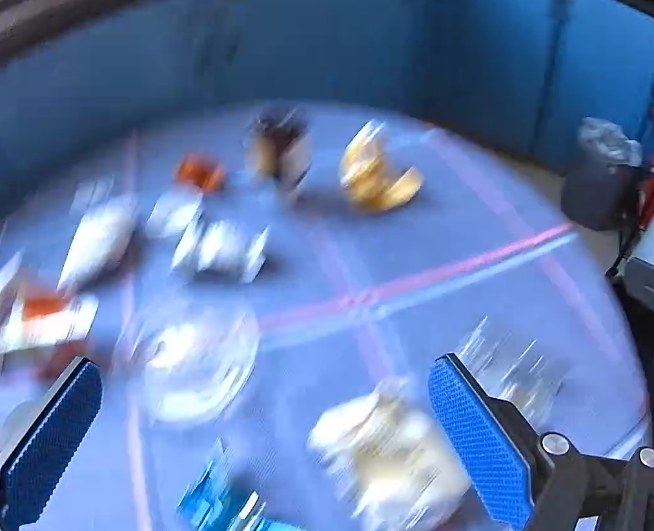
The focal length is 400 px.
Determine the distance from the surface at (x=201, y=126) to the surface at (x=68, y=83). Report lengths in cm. It comes to 19.2 cm.
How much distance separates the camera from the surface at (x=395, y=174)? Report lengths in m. About 0.356 m.
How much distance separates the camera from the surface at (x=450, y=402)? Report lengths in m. 0.098 m, roughly.
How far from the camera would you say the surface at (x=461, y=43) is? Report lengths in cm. It's 126.0 cm away.
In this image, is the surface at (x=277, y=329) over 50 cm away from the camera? No
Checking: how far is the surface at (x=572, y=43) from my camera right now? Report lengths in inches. It's about 39.5 in away.
